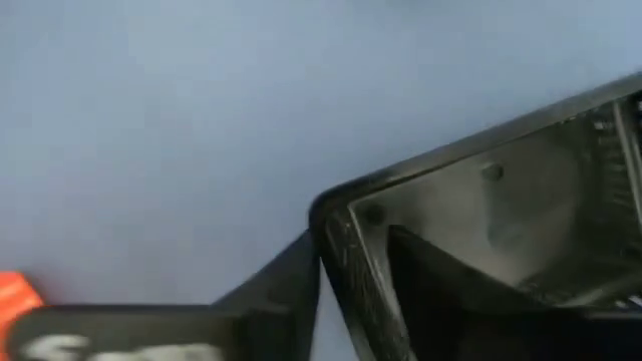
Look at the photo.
[request] From this vantage point, how far off is the spot at pixel column 230, row 202?
A: 9.4cm
B: 13.3cm
C: 18.9cm
D: 26.9cm
[reply] B
[request] whats closer to the camera the spot at pixel column 270, row 320 or the spot at pixel column 504, row 81
A: the spot at pixel column 504, row 81
B: the spot at pixel column 270, row 320
[reply] B
[request] Estimate the distance from the camera to the spot at pixel column 180, row 45.
A: 6.4cm
B: 24.5cm
C: 12.5cm
[reply] C
[request] Now find how far the spot at pixel column 262, row 50 is from the spot at pixel column 503, row 165.
A: 6.4cm
B: 2.4cm
C: 10.4cm
D: 3.9cm
[reply] C
[request] How far is the spot at pixel column 262, row 50 from me, looking through this camera?
A: 12.8cm
B: 8.3cm
C: 19.8cm
[reply] A
